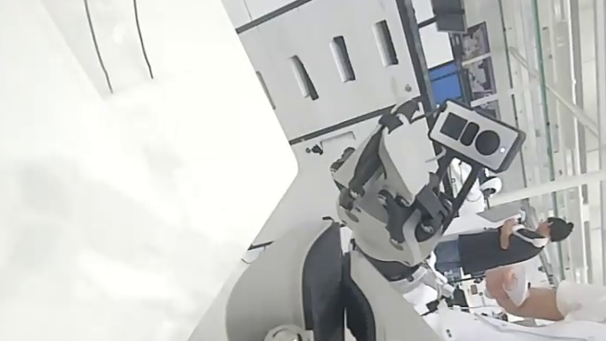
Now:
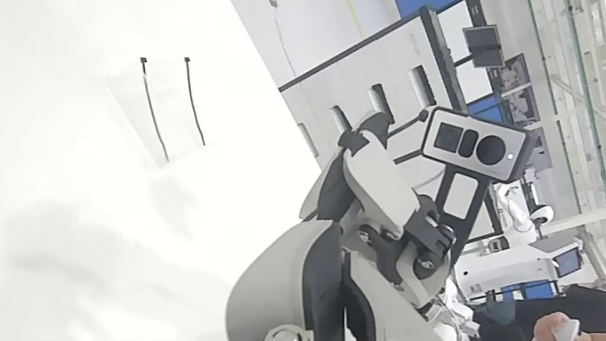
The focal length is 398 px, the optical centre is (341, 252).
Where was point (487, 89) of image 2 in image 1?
[448, 55]
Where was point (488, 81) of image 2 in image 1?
[449, 47]
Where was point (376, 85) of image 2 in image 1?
[338, 37]
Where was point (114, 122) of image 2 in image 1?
[55, 46]
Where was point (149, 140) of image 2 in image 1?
[96, 70]
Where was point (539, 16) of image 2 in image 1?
out of view
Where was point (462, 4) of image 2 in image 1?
out of view
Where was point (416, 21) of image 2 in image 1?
out of view
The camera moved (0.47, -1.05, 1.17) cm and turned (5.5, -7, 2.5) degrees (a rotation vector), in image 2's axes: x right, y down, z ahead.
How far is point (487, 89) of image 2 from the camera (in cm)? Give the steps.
Match in image 1: (448, 55)
Lens distortion: small
Corrected for the turn = (448, 55) rotated by (-5.5, 7, -2.5) degrees = (488, 89)
Parallax in x = 488 − 487 = 1 px, too small to triangulate
Depth ≈ 356.3 cm
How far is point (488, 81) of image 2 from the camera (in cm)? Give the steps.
Match in image 1: (449, 47)
Lens distortion: small
Corrected for the turn = (449, 47) rotated by (-5.5, 7, -2.5) degrees = (489, 81)
Parallax in x = 489 − 488 = 1 px, too small to triangulate
Depth ≈ 354.8 cm
